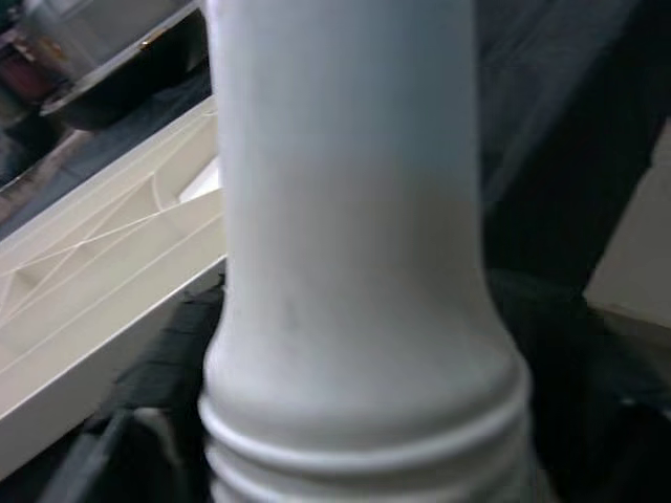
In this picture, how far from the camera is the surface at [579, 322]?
2.6 inches
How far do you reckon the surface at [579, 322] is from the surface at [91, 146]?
35.0 inches
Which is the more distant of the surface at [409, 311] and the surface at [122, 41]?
The surface at [122, 41]
